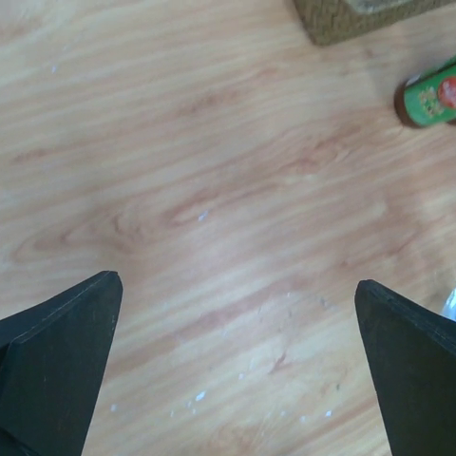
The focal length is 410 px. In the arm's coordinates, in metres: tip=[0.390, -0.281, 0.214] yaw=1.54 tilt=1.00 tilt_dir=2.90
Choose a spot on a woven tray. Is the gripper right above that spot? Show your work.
Woven tray: pixel (338, 19)
Where the gripper would land: (164, 274)
Offset right in the image ≈ 0.131 m
Offset up in the image ≈ 0.217 m
Image right, in the arm's axes = (cos(yaw), sin(yaw)) = (cos(1.54), sin(1.54)) = (0.031, 1.000)
Image up, in the arm's axes = (-sin(yaw), cos(yaw)) = (-1.000, 0.031)
Move = offset right × image right + offset up × image up = 0.131 × (0.031, 1.000) + 0.217 × (-1.000, 0.031) = (-0.213, 0.138) m
Goal = tip + move = (0.390, -0.281) + (-0.213, 0.138) = (0.177, -0.143) m
Length of the move = √((-0.213)² + 0.138²) = 0.254 m
Lined up (within 0.02 m)? 0.254 ≥ 0.02, so no
